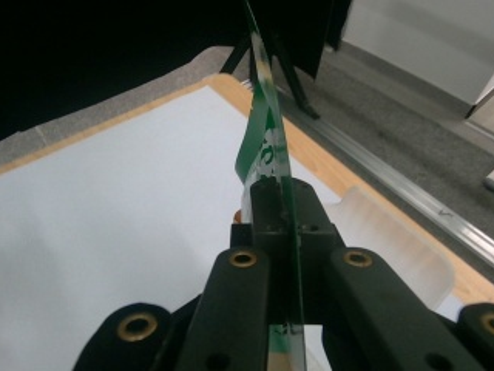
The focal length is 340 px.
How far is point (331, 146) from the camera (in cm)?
144.5
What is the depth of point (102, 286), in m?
0.36
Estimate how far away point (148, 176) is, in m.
0.46
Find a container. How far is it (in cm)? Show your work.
Pixel: (392, 238)
Edges: (338, 203), (452, 291)
Apparent size = √((452 − 338)² + (291 − 203)²) = 144 px
Physical size ≈ 13.6 cm
Distance = focal length × physical size ÷ apparent size = 340 × 13.6 ÷ 144 = 32.1 cm
